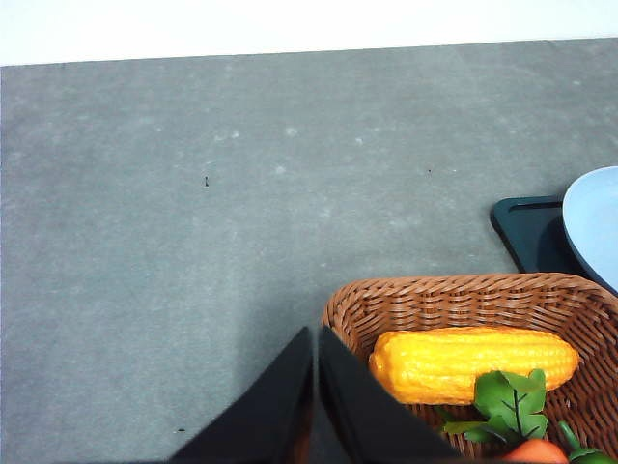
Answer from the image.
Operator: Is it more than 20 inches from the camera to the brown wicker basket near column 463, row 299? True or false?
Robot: False.
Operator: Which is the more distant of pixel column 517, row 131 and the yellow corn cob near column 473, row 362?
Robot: pixel column 517, row 131
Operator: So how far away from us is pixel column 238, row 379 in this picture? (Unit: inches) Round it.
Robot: 13
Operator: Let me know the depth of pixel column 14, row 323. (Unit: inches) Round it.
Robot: 14
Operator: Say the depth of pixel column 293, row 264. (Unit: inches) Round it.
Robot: 15
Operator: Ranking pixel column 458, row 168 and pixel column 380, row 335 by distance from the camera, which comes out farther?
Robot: pixel column 458, row 168
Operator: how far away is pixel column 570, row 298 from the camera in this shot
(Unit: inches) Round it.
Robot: 12
